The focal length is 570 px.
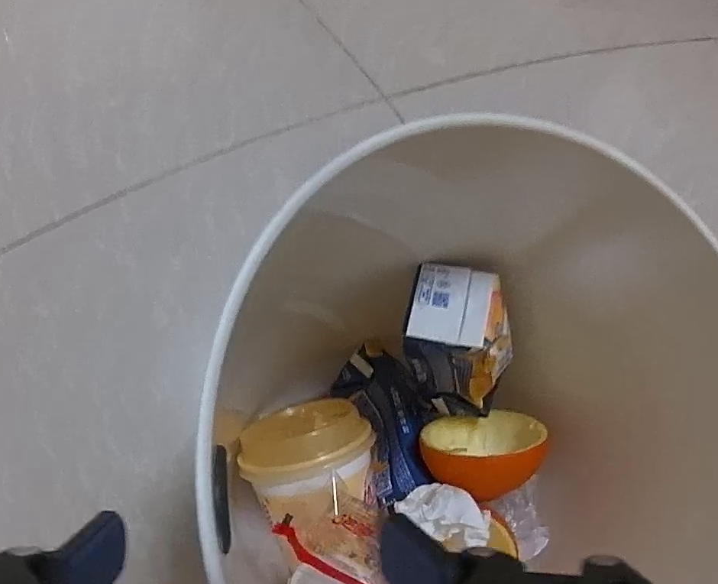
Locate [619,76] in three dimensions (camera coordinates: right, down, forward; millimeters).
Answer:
(305, -253, 573)

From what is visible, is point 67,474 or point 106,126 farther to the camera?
point 106,126

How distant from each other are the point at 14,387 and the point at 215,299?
0.144m

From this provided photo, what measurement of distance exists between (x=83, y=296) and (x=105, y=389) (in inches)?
2.57

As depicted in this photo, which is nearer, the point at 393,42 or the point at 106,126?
the point at 106,126

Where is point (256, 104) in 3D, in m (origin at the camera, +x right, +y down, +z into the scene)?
(-0.075, -0.150, 0.429)

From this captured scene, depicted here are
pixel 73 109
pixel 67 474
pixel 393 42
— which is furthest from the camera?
pixel 393 42

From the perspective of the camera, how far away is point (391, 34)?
1.645 feet

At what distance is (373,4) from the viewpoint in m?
0.515

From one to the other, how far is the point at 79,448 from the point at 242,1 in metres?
0.411

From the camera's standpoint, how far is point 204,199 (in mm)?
387

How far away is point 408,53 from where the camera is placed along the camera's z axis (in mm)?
495

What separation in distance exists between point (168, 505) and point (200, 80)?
0.323 meters

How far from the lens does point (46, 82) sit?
39.7 centimetres

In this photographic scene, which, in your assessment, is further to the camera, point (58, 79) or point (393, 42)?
point (393, 42)

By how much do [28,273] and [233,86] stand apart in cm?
21.5

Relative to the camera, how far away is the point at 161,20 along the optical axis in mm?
447

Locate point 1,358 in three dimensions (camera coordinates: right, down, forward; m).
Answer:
(-0.228, 0.036, 0.313)

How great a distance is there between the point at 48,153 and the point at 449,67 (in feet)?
1.159

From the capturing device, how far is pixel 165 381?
0.335m

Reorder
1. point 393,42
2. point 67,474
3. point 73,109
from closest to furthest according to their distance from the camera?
point 67,474 → point 73,109 → point 393,42

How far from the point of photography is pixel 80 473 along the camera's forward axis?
30.2 cm

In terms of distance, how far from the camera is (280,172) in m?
0.409
